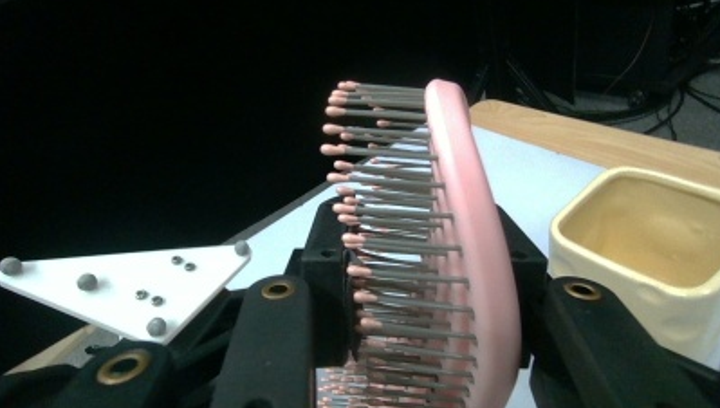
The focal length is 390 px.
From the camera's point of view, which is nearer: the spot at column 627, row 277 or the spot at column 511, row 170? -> The spot at column 627, row 277.
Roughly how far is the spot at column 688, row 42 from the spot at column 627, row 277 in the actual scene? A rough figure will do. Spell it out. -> Sixty-five inches.
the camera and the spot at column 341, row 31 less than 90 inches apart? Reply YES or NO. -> YES.
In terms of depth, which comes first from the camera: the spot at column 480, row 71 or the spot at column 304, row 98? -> The spot at column 304, row 98.
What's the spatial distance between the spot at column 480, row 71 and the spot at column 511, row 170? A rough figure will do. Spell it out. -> Forty-five inches.
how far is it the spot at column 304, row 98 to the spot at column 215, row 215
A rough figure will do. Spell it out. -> Seventeen inches.
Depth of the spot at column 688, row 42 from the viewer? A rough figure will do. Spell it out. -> Fifty-three inches.
